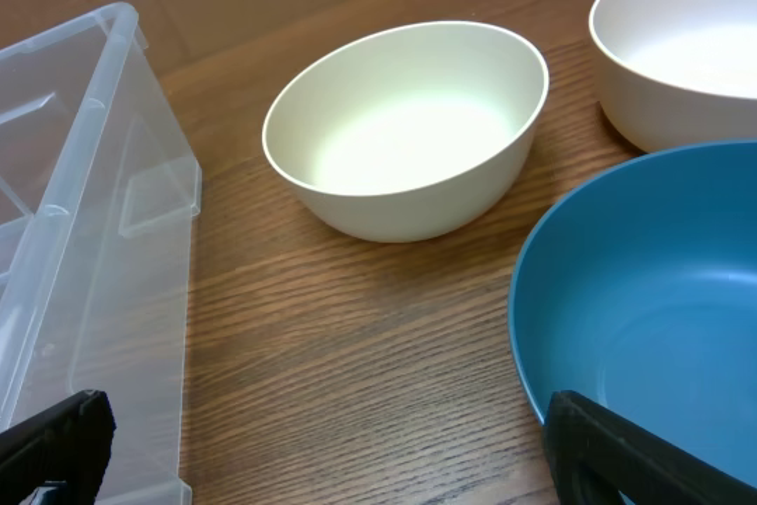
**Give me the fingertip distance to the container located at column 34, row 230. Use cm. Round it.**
about 13 centimetres

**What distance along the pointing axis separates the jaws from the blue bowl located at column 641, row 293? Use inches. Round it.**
about 5 inches

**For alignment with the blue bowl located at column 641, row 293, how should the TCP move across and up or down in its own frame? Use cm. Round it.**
right 15 centimetres and down 4 centimetres

